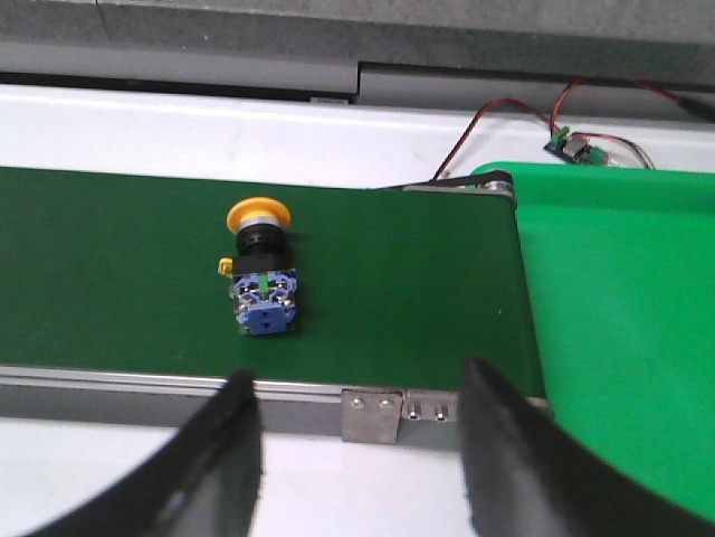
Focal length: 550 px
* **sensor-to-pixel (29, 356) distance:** 297 mm.
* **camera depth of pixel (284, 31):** 478 mm.
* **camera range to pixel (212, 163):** 488 mm.
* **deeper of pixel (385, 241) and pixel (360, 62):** Pixel (360, 62).
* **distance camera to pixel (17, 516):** 306 mm.
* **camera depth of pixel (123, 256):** 338 mm.
